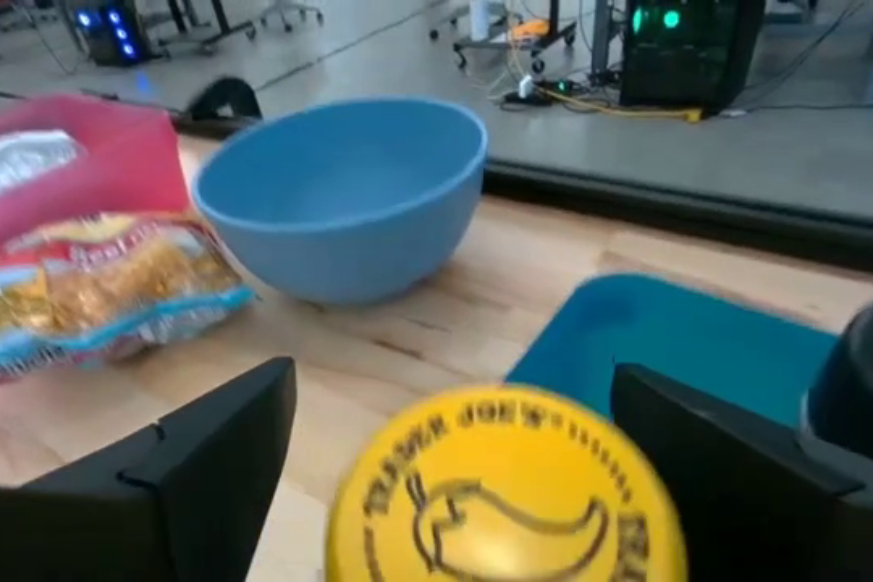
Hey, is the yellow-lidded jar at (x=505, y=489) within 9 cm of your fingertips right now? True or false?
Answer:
True
